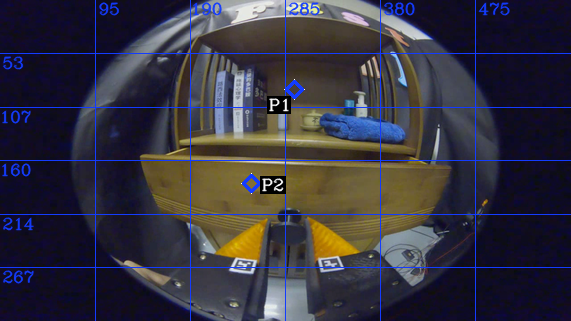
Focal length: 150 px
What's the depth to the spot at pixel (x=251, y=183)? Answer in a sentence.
The spot at pixel (x=251, y=183) sits about 160 millimetres away.
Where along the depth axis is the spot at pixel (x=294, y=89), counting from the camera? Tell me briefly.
About 539 millimetres.
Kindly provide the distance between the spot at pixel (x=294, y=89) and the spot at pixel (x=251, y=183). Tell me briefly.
~553 millimetres
